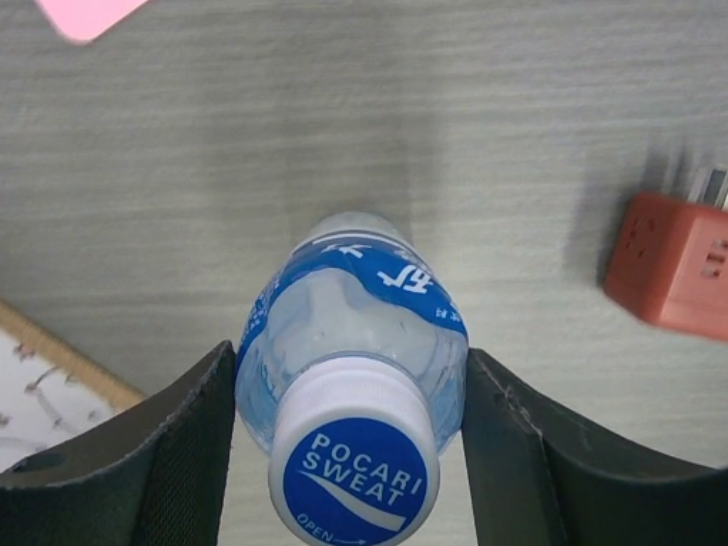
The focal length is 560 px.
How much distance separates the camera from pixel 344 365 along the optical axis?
10.9 cm

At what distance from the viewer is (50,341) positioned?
0.317 metres

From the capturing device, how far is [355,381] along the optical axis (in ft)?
0.341

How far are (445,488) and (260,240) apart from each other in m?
0.184

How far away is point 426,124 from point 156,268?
0.164 meters

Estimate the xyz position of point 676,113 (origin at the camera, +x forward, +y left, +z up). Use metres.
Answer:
(0.279, -0.156, 0.080)

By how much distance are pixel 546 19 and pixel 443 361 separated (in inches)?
8.32

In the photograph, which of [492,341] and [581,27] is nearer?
[581,27]

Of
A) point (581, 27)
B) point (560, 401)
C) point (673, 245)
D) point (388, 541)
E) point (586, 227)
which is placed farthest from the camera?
point (560, 401)

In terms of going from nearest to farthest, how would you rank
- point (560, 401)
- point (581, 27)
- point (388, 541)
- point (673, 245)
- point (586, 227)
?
point (388, 541) → point (673, 245) → point (581, 27) → point (586, 227) → point (560, 401)

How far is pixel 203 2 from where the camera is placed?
0.274 m

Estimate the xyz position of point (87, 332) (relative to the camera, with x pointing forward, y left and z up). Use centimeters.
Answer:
(31.8, 15.8, -3.4)

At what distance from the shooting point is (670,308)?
0.244 m

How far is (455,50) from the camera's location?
0.276 meters

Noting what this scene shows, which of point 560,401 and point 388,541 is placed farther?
point 560,401

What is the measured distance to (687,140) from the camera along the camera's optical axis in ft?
0.925

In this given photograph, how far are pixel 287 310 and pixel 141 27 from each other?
215mm

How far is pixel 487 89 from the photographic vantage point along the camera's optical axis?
28.0cm

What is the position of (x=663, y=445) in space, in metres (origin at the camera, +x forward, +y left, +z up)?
(0.323, -0.176, -0.102)

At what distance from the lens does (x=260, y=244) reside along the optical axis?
0.302 meters

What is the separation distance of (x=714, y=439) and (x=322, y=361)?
0.309 metres

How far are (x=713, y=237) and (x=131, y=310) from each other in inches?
11.49

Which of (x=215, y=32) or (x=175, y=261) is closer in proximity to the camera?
(x=215, y=32)
